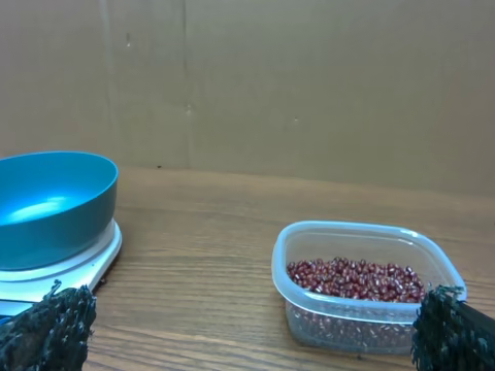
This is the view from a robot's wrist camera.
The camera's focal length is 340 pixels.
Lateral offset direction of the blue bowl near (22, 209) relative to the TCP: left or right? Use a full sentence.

Compared with the jaws, the blue bowl near (22, 209) is off to the left.

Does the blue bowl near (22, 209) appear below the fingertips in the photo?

No.

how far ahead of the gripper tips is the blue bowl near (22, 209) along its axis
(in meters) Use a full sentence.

The fingertips would come level with the blue bowl near (22, 209) after a forward move of 0.269 m.

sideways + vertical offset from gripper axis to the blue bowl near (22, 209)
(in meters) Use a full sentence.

To center the blue bowl near (22, 209) on the tool axis, the gripper moves 0.281 m to the left and 0.119 m down.

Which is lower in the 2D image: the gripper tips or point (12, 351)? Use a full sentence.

In the 2D image, point (12, 351) appears lower than the gripper tips.

